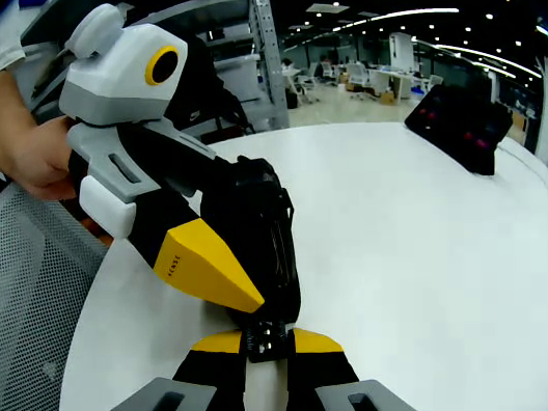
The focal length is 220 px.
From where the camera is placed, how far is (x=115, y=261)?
0.20 meters

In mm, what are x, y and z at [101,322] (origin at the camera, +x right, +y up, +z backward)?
(-157, -103, -131)

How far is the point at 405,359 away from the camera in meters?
0.09

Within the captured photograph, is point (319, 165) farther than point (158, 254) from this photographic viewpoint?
Yes

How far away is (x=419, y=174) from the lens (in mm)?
250

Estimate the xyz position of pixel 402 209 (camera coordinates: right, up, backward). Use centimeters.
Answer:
(13.4, -0.2, -20.2)

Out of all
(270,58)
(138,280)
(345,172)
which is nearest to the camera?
(138,280)

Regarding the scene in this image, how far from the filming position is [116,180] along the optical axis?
8.0 cm

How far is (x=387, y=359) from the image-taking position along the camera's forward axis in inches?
3.80

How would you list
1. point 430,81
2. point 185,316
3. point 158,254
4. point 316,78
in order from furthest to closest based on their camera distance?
1. point 316,78
2. point 430,81
3. point 185,316
4. point 158,254

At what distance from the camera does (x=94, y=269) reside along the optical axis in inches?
7.66

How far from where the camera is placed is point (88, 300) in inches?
5.93

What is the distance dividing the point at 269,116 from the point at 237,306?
888 mm

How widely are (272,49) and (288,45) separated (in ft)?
16.40

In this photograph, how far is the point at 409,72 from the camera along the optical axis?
345.3 cm

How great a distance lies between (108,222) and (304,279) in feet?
0.44

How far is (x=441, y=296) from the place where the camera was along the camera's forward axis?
0.12m

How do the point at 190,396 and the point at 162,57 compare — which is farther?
the point at 162,57

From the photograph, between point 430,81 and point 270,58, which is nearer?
point 270,58

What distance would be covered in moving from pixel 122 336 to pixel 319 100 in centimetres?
418.8

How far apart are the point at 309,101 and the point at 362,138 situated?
377.6 cm

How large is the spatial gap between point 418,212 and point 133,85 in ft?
0.86

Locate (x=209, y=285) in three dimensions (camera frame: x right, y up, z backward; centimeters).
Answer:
(-2.7, -3.4, -8.5)
